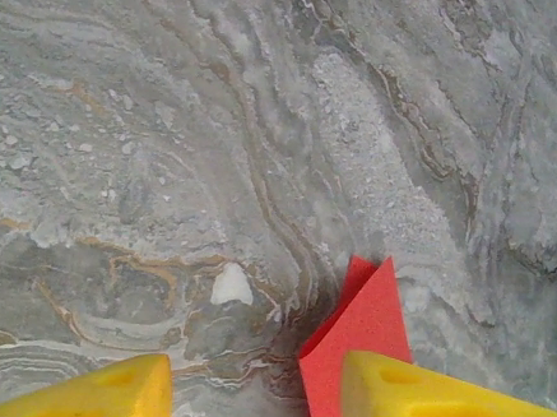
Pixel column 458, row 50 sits 33.7 cm from the camera.
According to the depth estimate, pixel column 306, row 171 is 24.2 cm from the camera.
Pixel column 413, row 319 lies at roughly 29.4 cm from the camera.
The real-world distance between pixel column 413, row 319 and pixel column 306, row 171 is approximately 11.6 cm.
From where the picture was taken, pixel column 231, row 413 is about 20.9 cm away.
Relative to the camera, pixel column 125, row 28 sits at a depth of 18.2 cm.
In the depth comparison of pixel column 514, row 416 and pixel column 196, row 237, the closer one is pixel column 514, row 416.
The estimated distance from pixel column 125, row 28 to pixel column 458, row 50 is 23.9 cm.
